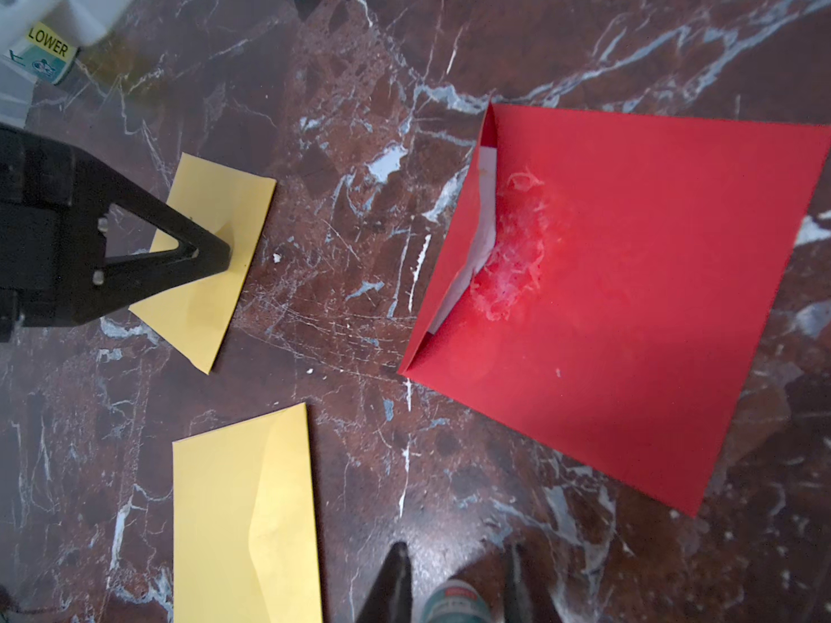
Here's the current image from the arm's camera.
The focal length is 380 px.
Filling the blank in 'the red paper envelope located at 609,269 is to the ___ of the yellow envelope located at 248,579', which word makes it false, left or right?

Left

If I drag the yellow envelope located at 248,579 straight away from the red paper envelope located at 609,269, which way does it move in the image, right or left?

Left

